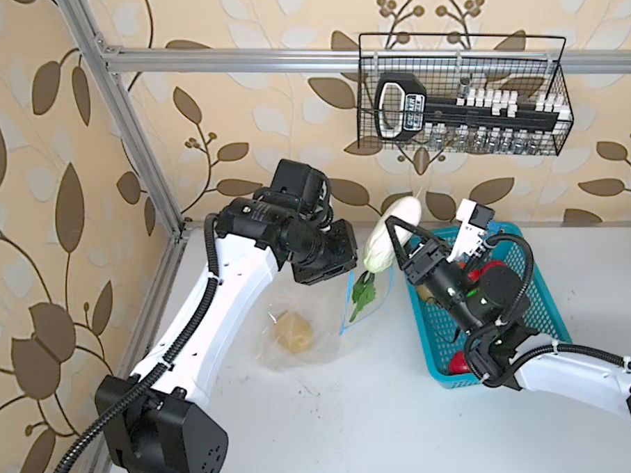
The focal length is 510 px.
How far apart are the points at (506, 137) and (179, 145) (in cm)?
68.7
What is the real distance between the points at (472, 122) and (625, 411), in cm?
53.3
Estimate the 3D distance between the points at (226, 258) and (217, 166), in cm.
67.2
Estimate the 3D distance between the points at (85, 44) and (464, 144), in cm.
68.5
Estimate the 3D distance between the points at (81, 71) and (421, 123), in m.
0.613
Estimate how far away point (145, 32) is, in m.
0.918
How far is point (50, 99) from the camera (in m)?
0.830
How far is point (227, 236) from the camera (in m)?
0.550
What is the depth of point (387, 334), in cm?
103.1
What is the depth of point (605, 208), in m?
1.226
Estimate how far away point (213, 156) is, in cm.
112.0
